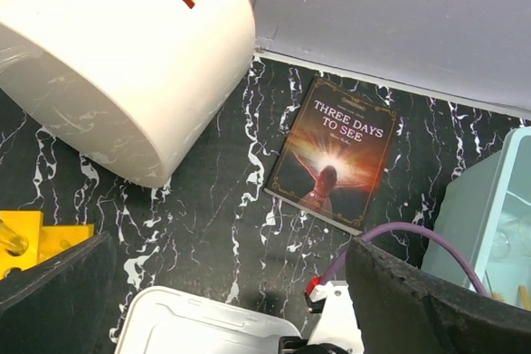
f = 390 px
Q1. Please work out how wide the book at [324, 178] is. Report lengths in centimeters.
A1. 14.4 centimeters

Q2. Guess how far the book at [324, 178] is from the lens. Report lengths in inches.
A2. 21.7 inches

